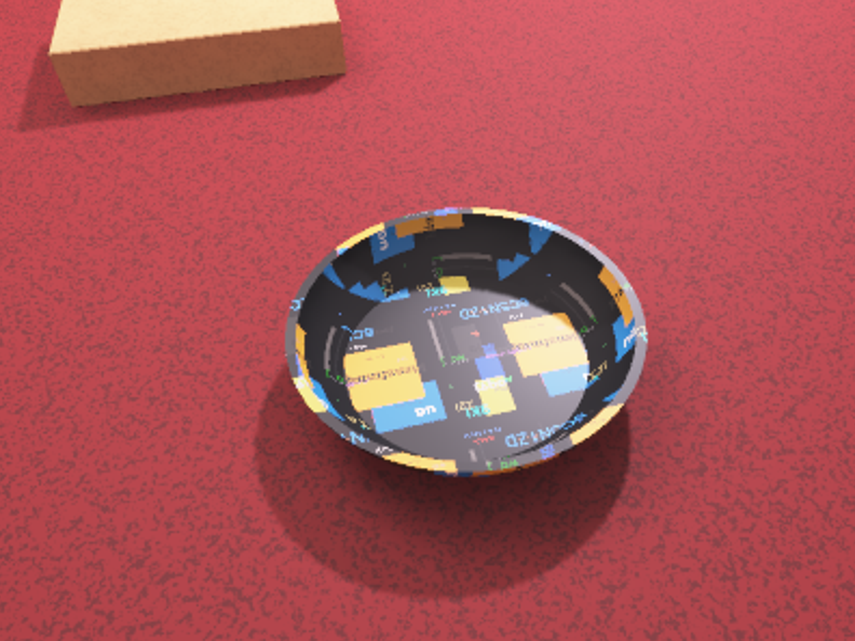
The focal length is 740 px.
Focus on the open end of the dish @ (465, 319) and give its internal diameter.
12.2 cm
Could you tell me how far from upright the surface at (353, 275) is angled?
32 degrees
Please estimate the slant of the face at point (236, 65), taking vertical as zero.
0 degrees
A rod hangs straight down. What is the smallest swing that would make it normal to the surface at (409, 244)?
58 degrees
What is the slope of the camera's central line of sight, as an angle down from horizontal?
46 degrees
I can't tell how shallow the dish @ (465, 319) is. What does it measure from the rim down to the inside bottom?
2.2 cm
